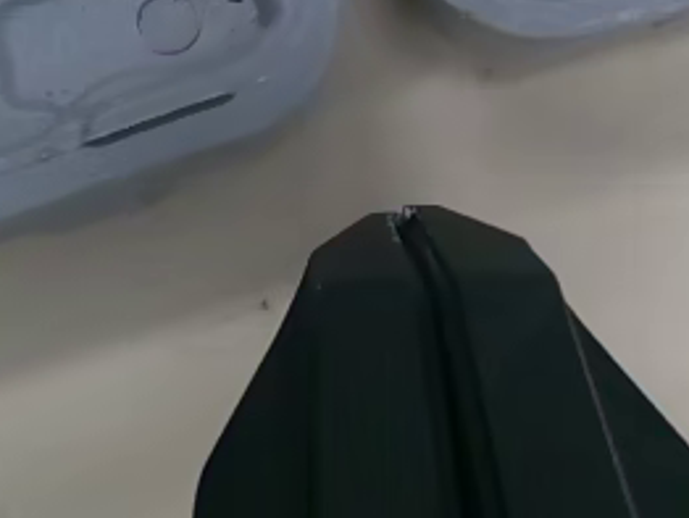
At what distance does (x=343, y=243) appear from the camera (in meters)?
0.09

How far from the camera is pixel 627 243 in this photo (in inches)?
4.96

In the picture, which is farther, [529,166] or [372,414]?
[529,166]

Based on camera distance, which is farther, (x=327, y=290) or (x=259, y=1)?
(x=259, y=1)

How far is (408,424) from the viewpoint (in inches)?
2.64

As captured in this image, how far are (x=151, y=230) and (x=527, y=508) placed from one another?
0.07 metres

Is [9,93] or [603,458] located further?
[9,93]

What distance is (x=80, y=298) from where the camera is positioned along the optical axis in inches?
4.81

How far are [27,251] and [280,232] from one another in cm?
3.0

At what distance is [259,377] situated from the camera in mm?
74

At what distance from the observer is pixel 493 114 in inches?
4.94

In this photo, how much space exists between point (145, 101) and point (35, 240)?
0.02 m

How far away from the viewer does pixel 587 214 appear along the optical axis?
0.13 metres

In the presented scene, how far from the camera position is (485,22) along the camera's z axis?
115mm

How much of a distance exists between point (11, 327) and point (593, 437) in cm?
7.7

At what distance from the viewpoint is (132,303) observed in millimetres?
122

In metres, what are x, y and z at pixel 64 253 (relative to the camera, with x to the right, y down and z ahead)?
(-0.033, -0.001, 0.123)

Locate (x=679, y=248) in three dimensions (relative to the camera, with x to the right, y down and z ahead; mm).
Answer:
(40, -2, 126)

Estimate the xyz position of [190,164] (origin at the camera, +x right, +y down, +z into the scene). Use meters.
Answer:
(-0.017, -0.011, 0.117)

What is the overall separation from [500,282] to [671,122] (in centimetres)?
6.0
